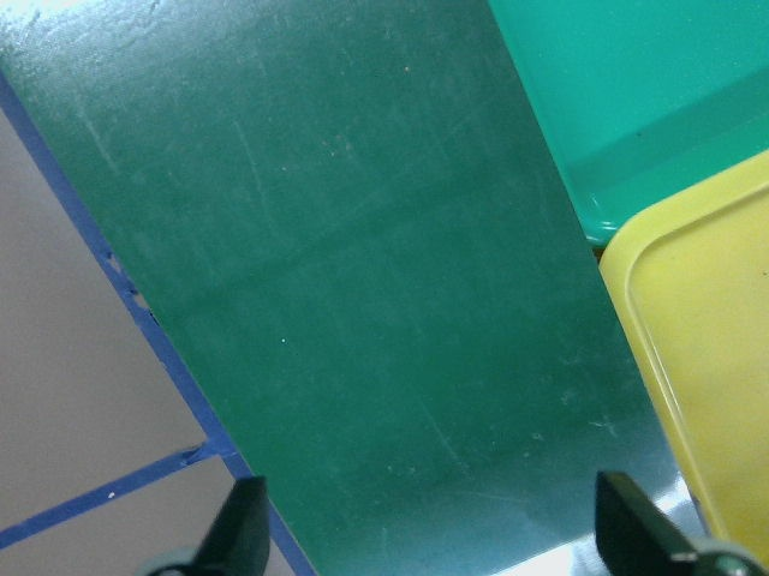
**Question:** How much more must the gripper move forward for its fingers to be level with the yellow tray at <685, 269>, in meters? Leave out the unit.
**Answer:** 0.117

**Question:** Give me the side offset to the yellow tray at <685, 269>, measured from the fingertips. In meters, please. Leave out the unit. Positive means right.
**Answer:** 0.132

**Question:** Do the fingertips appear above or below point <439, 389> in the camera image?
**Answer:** below

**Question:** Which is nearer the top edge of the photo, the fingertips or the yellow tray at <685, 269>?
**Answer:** the yellow tray at <685, 269>

